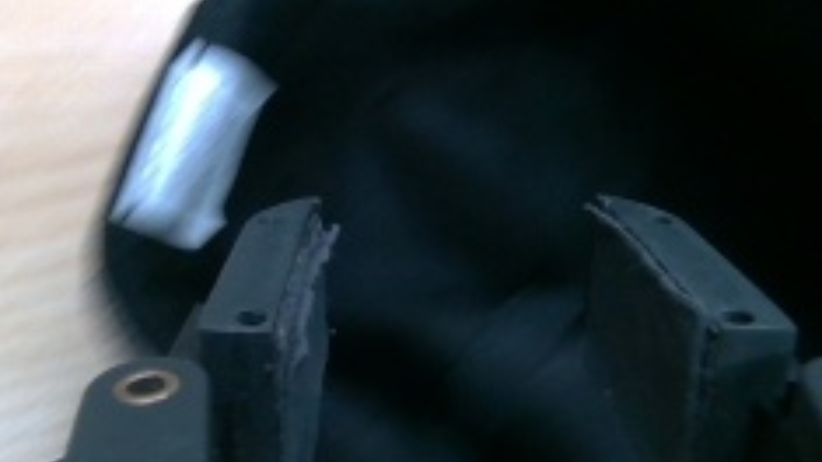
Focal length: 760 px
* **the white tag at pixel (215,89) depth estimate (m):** 0.130
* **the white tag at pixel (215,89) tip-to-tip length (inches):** 1.3
